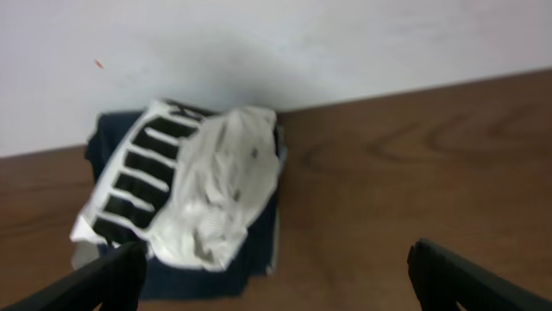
> In gripper coordinates, how is the cloth @ (x=171, y=283) offset from the fingertips in mm?
Should be 129 mm to the left, 216 mm down and 164 mm forward.
